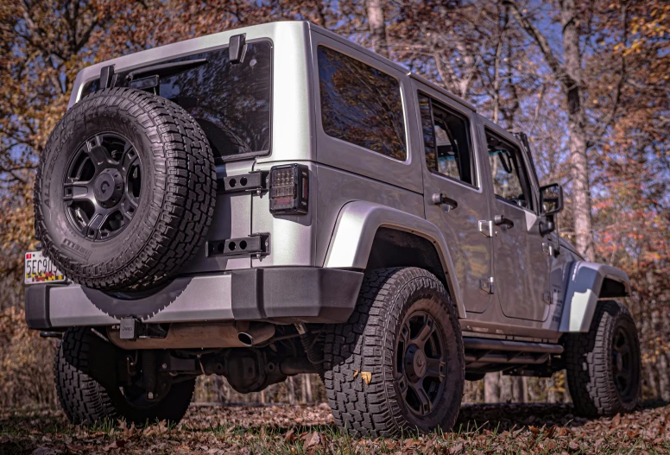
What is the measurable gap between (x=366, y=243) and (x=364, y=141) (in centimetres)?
73

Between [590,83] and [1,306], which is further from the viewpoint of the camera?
[1,306]

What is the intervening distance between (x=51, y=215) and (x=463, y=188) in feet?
9.05

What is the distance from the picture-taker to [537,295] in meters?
5.99

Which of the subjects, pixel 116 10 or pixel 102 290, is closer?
pixel 102 290

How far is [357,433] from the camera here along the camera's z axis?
144 inches

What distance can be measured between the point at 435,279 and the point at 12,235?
35.9 ft

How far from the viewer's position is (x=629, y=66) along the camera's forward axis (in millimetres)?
16000

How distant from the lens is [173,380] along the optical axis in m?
4.74

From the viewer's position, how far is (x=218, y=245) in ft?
12.0

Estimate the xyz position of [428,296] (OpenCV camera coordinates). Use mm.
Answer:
(545, 402, 4066)

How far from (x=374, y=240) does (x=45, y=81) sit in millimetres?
13429

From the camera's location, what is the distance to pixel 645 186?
18828 millimetres

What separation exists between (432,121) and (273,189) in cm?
180

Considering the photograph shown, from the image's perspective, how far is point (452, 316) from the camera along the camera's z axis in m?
4.30

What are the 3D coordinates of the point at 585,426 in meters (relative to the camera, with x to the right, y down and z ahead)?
(2.07, 1.64, 5.78)

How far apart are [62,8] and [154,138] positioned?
46.0 feet

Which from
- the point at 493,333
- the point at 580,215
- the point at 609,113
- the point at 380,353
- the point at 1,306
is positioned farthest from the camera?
the point at 1,306

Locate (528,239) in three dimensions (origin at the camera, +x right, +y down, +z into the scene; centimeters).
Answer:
(168, 10, 607)

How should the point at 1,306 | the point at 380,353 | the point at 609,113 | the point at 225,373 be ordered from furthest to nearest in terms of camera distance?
the point at 1,306
the point at 609,113
the point at 225,373
the point at 380,353

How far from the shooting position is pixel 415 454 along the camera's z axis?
323 centimetres

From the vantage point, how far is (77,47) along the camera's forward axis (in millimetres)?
15742

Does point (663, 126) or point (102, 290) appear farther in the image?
point (663, 126)
